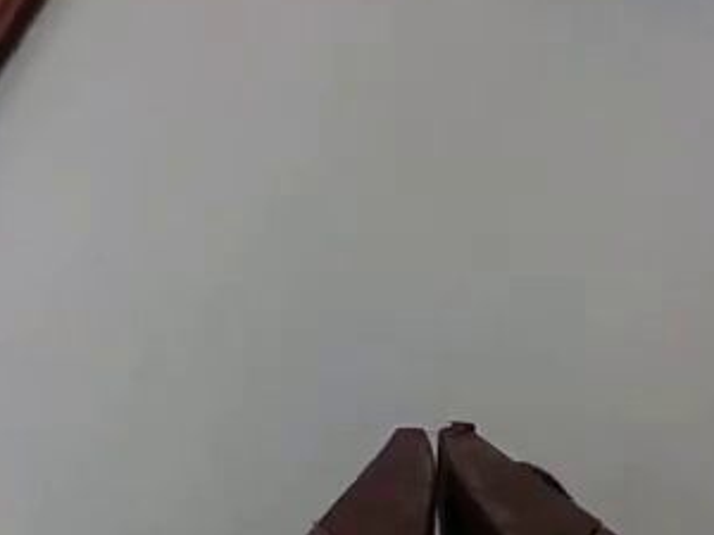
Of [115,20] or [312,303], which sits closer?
[312,303]

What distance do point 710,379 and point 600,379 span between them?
1.94 inches

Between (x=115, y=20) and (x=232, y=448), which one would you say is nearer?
(x=232, y=448)

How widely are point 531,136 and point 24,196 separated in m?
0.287

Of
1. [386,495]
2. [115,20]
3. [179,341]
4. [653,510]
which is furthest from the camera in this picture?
[115,20]

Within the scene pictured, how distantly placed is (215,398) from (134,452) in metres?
0.049

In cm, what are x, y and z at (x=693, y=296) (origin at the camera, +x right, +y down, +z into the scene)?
(16.1, 1.4, 36.6)

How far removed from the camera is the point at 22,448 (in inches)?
15.40

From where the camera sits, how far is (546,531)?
71 mm

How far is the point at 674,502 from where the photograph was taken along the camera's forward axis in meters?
0.334

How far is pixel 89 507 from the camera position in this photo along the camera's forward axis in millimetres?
374

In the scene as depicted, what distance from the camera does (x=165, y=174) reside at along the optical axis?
43.8 cm

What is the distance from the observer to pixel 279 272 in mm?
405

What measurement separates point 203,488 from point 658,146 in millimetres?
286

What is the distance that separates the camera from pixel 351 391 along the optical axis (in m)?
0.375

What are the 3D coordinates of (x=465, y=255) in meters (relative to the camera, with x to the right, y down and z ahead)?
(0.055, -0.006, 0.392)

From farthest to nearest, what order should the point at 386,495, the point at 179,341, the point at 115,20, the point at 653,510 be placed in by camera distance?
1. the point at 115,20
2. the point at 179,341
3. the point at 653,510
4. the point at 386,495

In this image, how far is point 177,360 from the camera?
1.298ft

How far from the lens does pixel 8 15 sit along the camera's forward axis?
1.615 ft

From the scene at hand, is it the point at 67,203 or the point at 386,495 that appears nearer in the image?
the point at 386,495

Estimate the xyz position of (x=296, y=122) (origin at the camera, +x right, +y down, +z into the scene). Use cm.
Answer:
(-3.4, -8.0, 43.6)

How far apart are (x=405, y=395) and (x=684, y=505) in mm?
134

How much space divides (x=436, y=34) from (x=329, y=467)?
24.6cm
